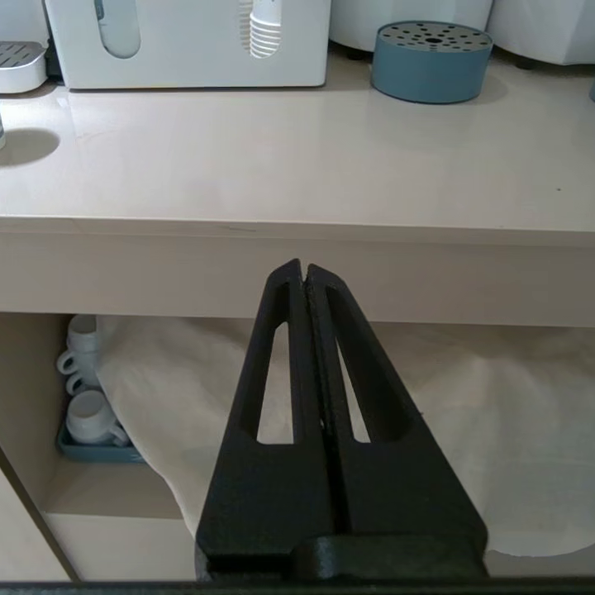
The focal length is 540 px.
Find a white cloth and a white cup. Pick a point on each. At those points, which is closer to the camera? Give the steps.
White cloth: pixel (511, 385), depth ≈ 66.0 cm
White cup: pixel (93, 426), depth ≈ 75.4 cm
Depths: 66.0 < 75.4
Answer: white cloth
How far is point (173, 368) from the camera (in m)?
0.706
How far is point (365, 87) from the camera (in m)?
0.579
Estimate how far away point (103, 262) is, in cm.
41.8
